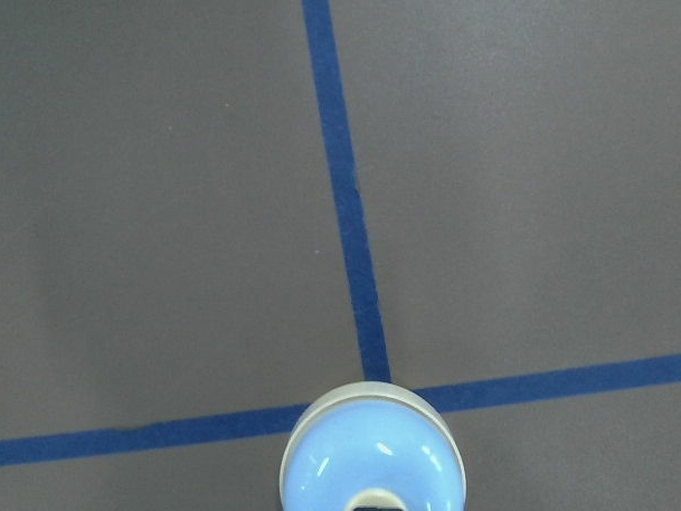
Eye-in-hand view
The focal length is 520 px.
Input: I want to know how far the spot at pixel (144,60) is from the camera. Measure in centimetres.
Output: Approximately 19.8 cm.
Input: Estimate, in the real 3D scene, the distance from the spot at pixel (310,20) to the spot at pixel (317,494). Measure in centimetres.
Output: Approximately 16.5 cm.
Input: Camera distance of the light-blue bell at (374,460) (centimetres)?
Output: Approximately 15.6 cm.
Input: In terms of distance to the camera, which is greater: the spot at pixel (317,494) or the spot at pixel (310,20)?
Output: The spot at pixel (310,20).
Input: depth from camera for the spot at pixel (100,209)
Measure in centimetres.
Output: Approximately 19.8 cm.
